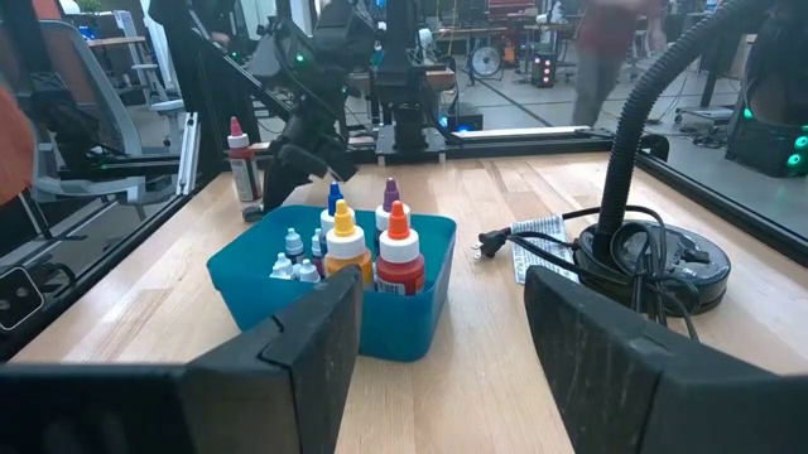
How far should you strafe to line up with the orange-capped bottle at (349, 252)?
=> 5.0 cm left
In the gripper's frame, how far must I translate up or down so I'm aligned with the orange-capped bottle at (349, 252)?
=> 5.9 cm down
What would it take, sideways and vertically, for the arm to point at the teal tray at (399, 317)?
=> 1.6 cm left and 9.8 cm down
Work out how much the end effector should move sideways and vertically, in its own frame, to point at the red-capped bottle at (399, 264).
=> 1.6 cm left and 6.2 cm down
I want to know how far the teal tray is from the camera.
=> 27.7 cm
